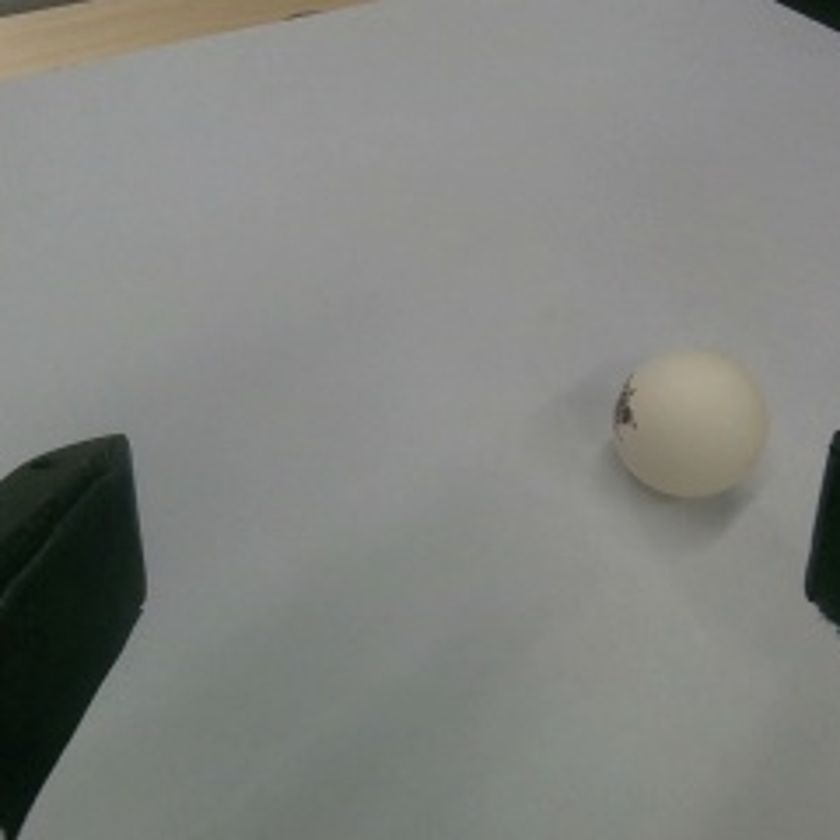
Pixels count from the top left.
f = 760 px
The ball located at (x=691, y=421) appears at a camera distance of 7.5 inches.
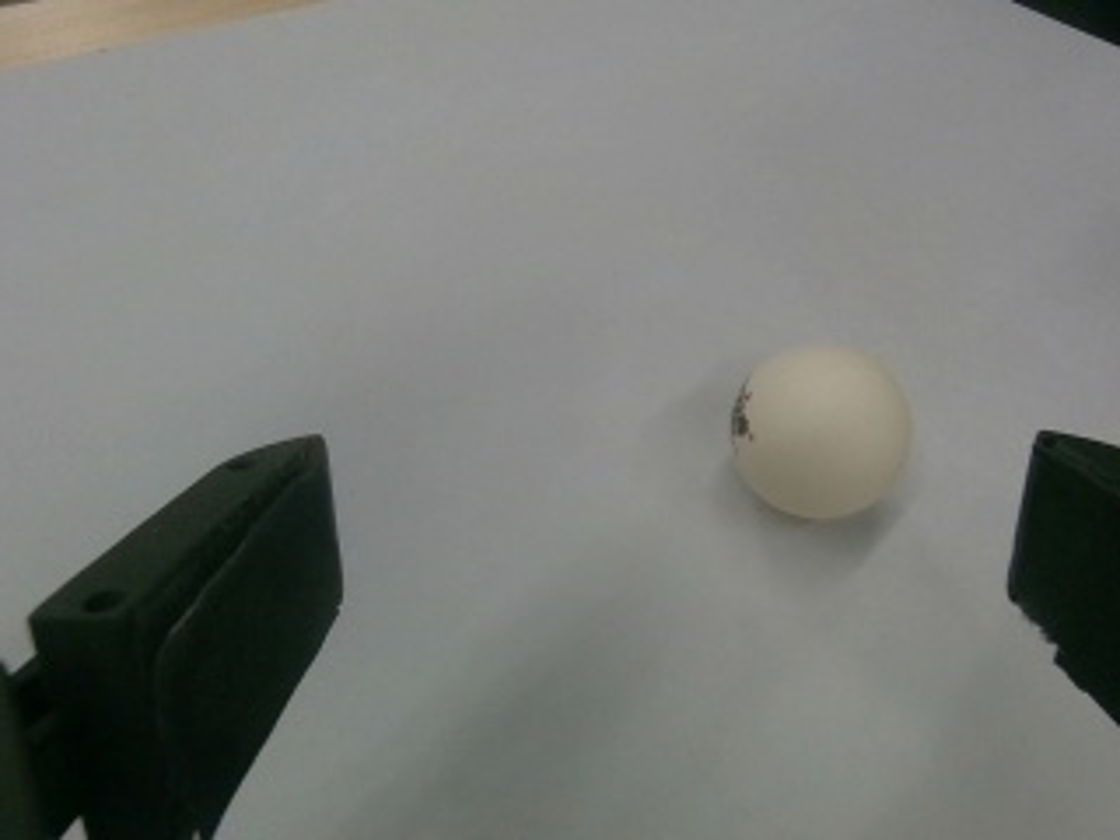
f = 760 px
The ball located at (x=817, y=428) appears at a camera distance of 6.2 inches.
